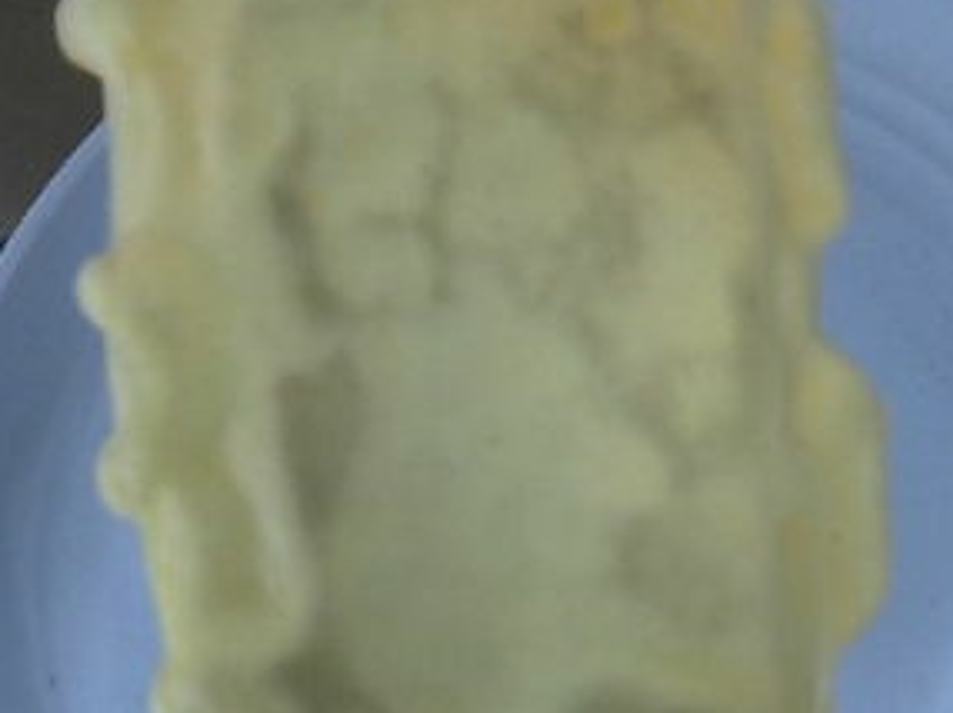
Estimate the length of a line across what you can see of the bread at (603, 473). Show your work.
True size ≈ 6.2 cm
Opposite edges: (140, 530), (881, 439)
Size in the image = sqrt((881 - 140)^2 + (530 - 439)^2) = 747 px
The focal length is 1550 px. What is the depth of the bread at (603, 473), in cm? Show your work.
Distance from the camera = focal length * true size / size in the image = 1550 * 6.2 / 747 = 12.9 cm
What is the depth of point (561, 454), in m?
0.121
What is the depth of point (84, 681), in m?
0.231
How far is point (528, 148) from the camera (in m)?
0.121
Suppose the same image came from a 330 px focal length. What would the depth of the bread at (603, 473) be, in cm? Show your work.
Distance from the camera = focal length * true size / size in the image = 330 * 6.2 / 747 = 2.7 cm
